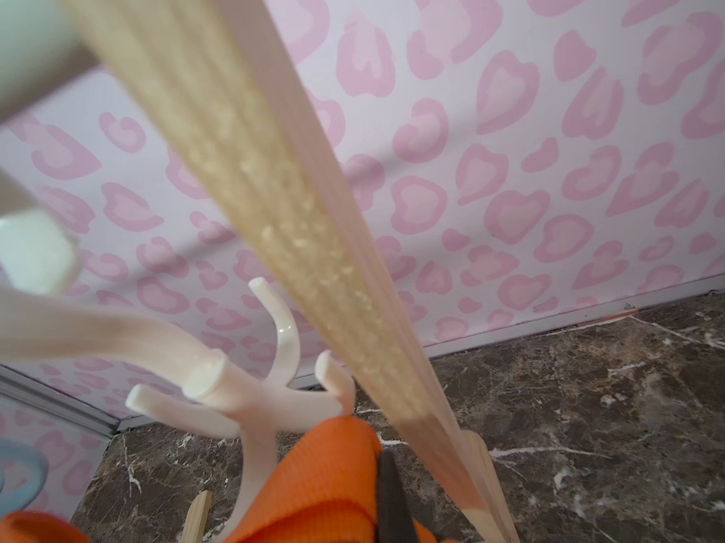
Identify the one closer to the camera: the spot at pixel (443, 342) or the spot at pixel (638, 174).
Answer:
spot at pixel (638, 174)
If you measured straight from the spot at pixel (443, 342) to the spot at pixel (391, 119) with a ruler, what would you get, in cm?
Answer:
34.6
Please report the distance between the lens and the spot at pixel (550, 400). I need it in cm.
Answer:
38.6
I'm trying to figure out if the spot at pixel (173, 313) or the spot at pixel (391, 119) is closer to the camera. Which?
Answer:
spot at pixel (391, 119)
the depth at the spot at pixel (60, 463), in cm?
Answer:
63.1
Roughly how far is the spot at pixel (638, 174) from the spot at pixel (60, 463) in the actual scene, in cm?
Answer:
107.1
